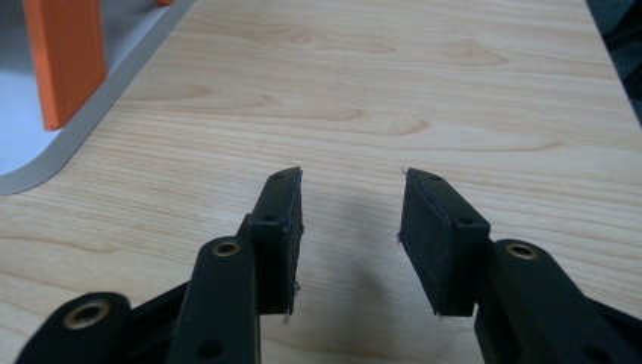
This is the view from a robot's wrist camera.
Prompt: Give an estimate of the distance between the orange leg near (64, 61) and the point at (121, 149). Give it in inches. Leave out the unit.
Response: 1.7

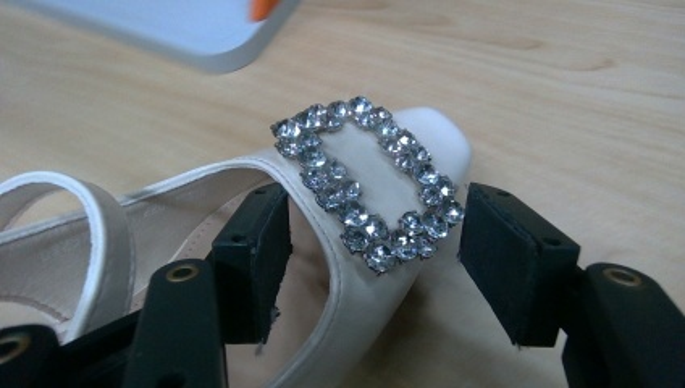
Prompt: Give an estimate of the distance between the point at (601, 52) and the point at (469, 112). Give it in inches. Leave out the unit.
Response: 3.1

